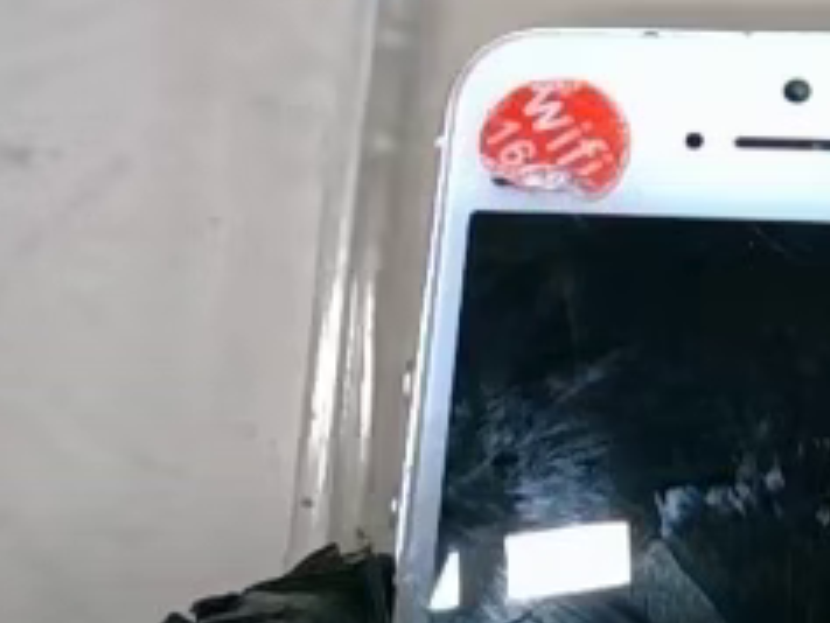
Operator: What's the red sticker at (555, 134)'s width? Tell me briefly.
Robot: Side to side, the width of the red sticker at (555, 134) is about 1.1 centimeters.
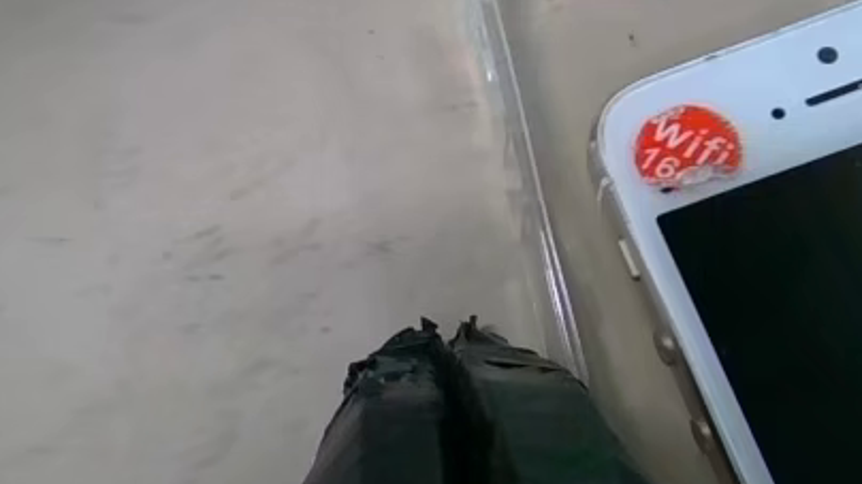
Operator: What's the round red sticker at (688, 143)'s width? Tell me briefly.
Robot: Side to side, the width of the round red sticker at (688, 143) is about 1.3 centimeters.
